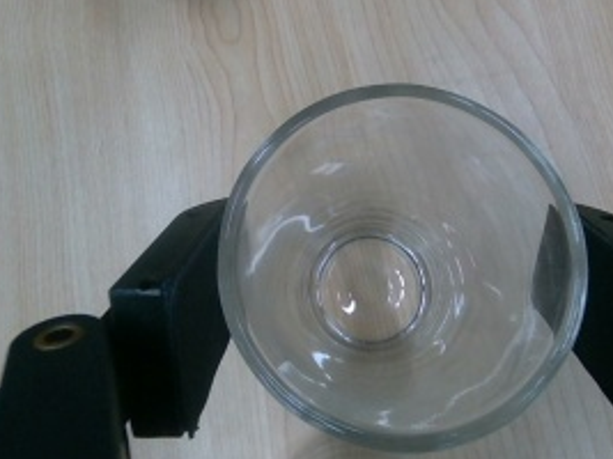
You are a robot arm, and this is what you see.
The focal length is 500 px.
The depth of the surface at (44,354) is 6.8 centimetres.
distance from the surface at (58,10) to the counter at (88,109) is roughly 5.0 centimetres
The depth of the counter at (88,109) is 21.1 centimetres.
